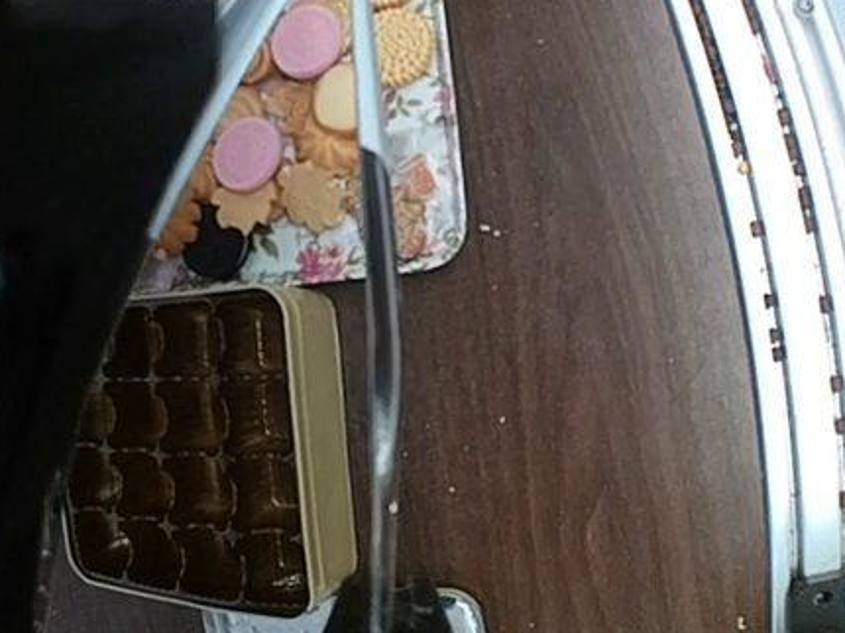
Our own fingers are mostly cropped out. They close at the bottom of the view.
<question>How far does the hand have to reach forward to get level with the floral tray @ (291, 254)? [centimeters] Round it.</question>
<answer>It's 29 cm.</answer>
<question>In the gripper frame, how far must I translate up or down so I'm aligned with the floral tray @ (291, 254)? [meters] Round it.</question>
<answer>It's 0.07 m down in the gripper's frame.</answer>
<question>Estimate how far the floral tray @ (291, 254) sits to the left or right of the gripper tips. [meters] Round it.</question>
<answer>Approximately 0.06 m left.</answer>
